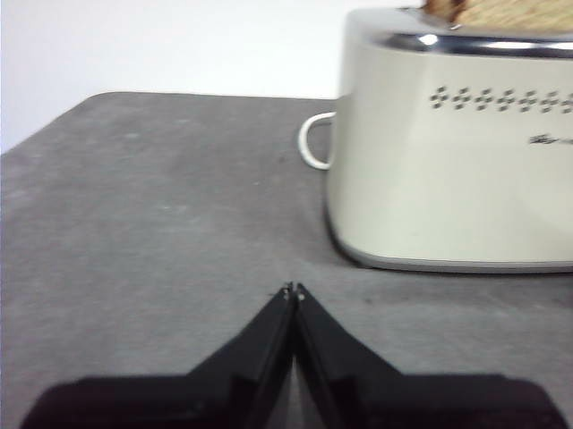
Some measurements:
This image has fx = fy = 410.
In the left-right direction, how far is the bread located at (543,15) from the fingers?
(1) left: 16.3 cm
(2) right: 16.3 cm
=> (2) right: 16.3 cm
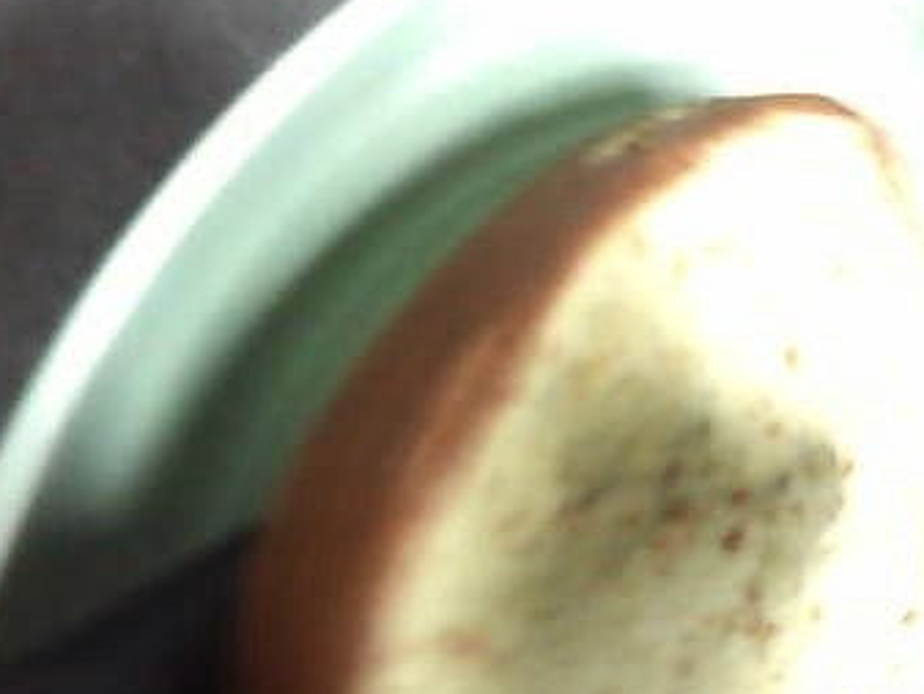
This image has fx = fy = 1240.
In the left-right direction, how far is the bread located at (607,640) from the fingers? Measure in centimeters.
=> Left: 0.3 cm
